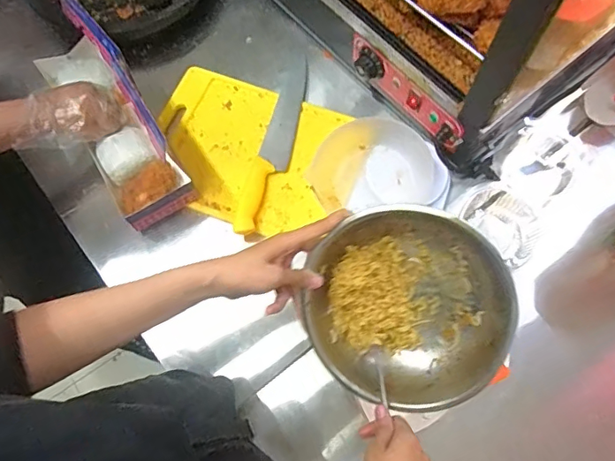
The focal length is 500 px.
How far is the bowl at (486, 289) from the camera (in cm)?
55.1
